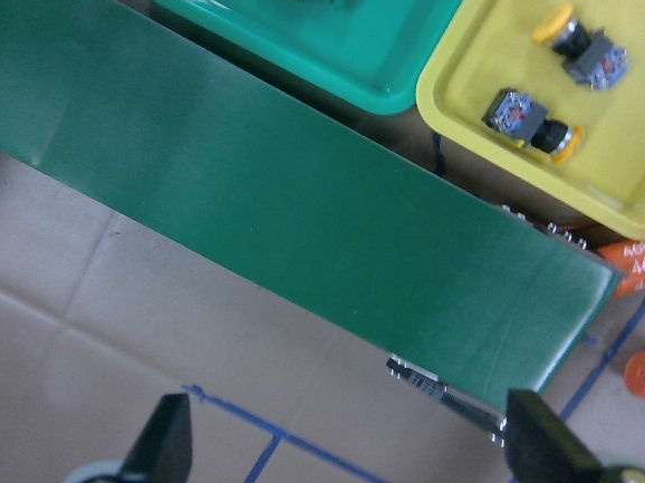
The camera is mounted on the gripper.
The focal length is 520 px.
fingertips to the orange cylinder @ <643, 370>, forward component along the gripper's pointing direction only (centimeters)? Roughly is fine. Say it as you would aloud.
Thirty-one centimetres.
